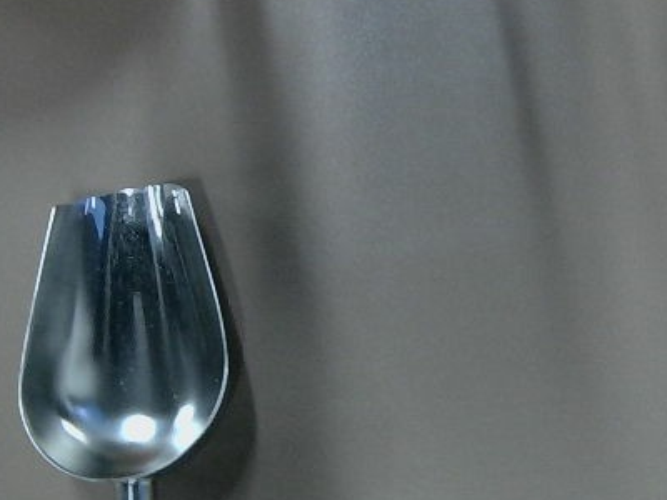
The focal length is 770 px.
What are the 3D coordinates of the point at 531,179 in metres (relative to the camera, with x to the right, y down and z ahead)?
(0.097, -0.035, 0.377)

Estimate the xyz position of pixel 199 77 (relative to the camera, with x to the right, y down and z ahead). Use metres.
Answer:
(-0.070, -0.090, 0.410)

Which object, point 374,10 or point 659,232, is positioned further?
point 374,10

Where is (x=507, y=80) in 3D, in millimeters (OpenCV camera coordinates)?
(87, -84, 387)

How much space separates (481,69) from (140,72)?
0.18 m

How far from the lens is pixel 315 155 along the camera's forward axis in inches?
15.52

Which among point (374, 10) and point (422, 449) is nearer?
point (422, 449)

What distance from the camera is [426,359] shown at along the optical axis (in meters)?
0.37

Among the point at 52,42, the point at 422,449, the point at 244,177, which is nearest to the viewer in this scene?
the point at 422,449

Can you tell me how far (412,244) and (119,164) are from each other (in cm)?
15.8

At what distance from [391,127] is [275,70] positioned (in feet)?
0.22

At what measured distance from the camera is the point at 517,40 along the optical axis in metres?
0.39

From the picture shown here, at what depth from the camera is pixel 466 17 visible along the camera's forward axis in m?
0.40

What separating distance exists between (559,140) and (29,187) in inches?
10.75

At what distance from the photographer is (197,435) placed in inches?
13.56

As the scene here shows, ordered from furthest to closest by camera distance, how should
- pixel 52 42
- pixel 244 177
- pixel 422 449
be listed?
pixel 52 42 > pixel 244 177 > pixel 422 449

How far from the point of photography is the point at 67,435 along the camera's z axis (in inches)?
13.57

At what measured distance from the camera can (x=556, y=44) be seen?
0.39 m

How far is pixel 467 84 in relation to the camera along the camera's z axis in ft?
1.28

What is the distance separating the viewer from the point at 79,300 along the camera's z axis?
368 mm

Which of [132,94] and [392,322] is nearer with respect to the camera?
[392,322]

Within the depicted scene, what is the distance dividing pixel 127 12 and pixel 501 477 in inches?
12.08

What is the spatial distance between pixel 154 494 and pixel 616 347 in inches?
8.80
